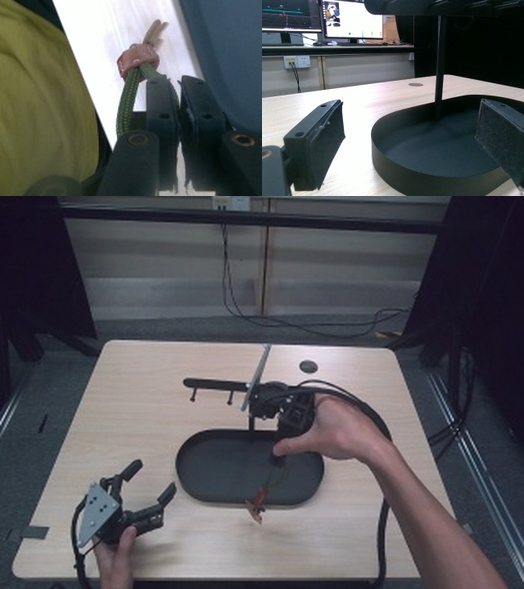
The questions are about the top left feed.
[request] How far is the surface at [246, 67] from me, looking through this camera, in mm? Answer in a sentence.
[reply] The surface at [246, 67] appears at a camera distance of 261 mm.
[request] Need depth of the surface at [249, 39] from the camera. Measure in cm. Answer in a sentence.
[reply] The surface at [249, 39] is at a depth of 25.3 cm.
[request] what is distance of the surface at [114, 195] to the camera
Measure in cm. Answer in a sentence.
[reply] The surface at [114, 195] is at a depth of 5.4 cm.
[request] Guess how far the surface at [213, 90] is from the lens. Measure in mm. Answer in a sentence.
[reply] From where the picture was taken, the surface at [213, 90] is about 272 mm away.
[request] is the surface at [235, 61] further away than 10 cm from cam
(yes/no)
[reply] Yes.
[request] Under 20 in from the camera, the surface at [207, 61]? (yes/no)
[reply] Yes.
